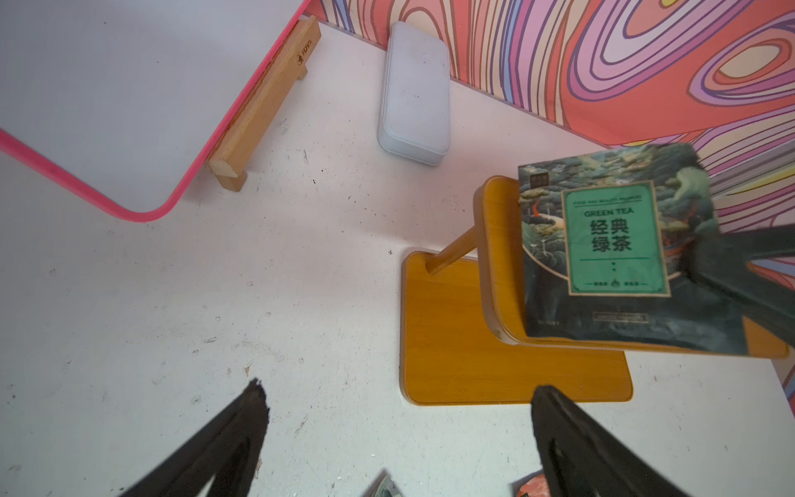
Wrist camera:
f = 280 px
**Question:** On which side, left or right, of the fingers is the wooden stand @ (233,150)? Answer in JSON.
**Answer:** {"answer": "left"}

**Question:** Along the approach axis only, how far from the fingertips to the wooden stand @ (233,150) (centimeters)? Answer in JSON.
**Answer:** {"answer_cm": 15.7}

